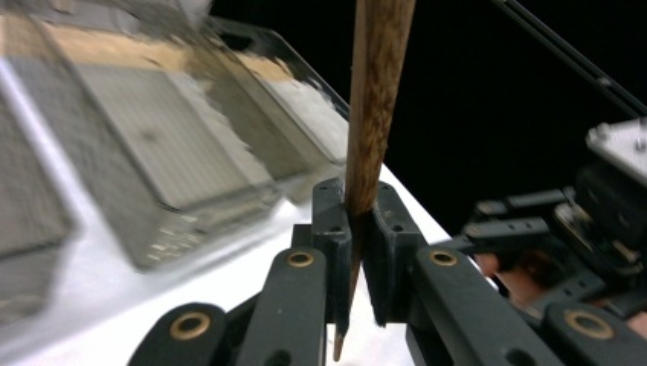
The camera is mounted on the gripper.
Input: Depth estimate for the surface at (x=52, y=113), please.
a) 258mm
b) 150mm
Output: a) 258mm
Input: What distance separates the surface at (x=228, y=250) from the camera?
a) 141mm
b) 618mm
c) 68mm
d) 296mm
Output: d) 296mm
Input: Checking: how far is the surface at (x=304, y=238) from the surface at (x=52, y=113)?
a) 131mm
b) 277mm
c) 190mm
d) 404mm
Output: b) 277mm
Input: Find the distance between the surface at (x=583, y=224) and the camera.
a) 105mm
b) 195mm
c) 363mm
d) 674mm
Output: b) 195mm
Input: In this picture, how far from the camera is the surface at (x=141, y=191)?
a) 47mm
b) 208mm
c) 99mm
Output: b) 208mm
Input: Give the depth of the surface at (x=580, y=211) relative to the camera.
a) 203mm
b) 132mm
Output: a) 203mm
